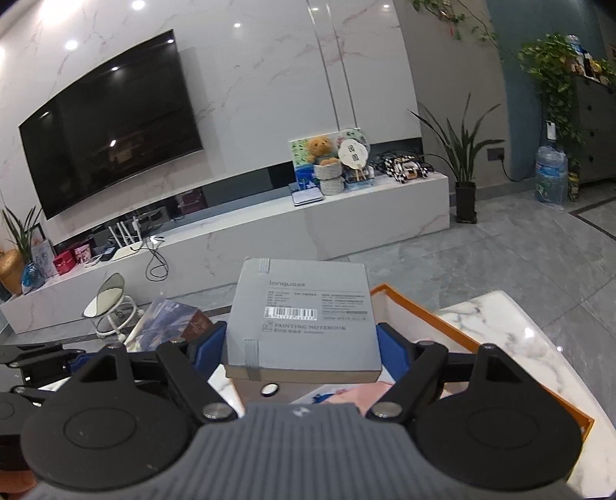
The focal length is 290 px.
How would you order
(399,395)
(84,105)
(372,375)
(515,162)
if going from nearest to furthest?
(399,395)
(372,375)
(84,105)
(515,162)

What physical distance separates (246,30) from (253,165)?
0.782 m

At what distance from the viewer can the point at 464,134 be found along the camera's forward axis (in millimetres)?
1289

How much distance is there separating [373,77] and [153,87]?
3.851 feet

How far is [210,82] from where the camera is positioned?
1260 millimetres

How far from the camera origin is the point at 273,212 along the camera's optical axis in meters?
1.419

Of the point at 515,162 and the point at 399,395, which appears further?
the point at 515,162

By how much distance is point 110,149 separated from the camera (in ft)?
4.061

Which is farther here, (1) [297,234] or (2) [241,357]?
(1) [297,234]

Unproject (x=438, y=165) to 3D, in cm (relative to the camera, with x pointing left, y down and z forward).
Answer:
(-84.5, -58.9, 160.1)

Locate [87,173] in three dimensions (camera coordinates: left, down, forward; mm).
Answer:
(1240, -497, 1271)

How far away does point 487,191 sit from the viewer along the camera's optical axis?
1.713 meters

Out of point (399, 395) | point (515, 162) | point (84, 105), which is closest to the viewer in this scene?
point (399, 395)

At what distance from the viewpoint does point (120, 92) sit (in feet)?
3.623

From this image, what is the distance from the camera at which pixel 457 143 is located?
4.511ft

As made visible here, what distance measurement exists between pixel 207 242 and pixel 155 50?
3.556 ft

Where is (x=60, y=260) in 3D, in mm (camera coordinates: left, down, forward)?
(1689, 9, 1482)

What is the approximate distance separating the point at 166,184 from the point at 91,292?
2.728 ft

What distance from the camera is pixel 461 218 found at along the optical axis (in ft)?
5.028

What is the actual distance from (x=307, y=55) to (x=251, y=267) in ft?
5.045

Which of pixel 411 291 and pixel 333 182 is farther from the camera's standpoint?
pixel 333 182

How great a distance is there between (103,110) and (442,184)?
1.884 m

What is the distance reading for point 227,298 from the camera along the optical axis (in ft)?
4.574
